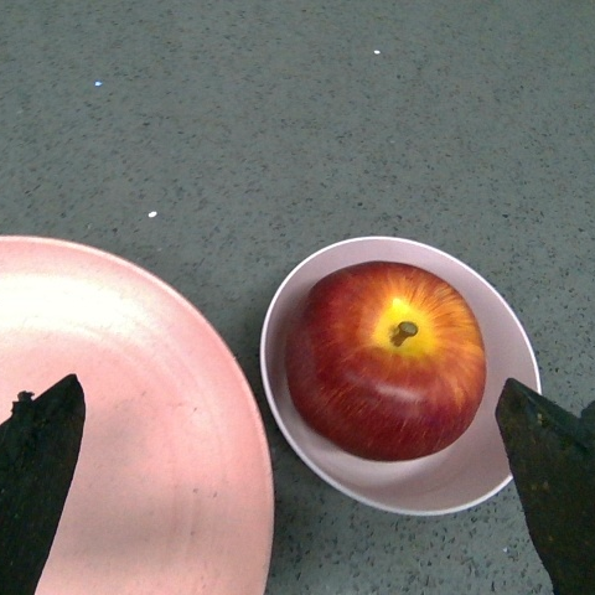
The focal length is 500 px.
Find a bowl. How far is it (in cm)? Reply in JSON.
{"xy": [453, 480], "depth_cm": 19.7}
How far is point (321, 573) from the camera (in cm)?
20.6
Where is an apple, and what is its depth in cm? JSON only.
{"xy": [386, 365], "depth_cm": 17.3}
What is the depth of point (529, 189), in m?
0.317
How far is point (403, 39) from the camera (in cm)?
37.2
